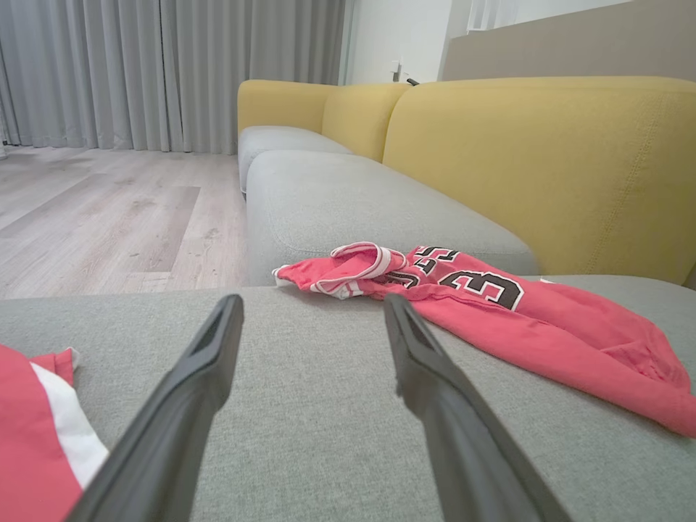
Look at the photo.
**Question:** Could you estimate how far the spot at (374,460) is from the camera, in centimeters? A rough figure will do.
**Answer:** Somewhere near 20cm.

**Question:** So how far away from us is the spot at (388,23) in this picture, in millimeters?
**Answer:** 2298mm from the camera.

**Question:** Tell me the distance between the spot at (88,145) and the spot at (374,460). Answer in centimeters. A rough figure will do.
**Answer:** About 372cm apart.

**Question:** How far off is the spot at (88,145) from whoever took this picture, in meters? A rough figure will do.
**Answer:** Somewhere near 2.90m.

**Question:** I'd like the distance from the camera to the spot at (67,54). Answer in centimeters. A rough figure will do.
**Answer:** It's 262cm away.

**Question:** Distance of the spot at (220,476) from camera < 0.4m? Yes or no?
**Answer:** Yes.

